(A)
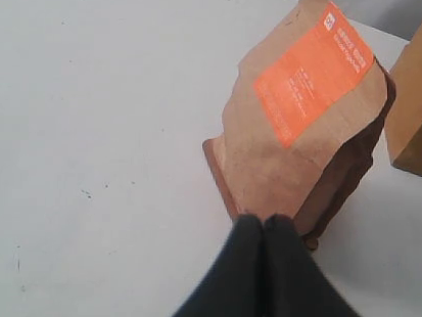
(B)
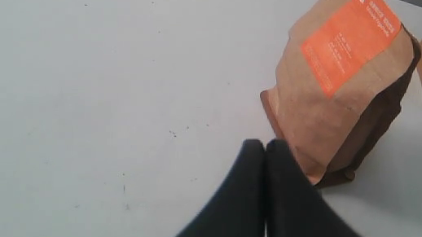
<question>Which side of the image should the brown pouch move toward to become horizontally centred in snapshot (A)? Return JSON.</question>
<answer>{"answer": "left"}</answer>
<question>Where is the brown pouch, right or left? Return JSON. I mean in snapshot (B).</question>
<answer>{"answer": "right"}</answer>
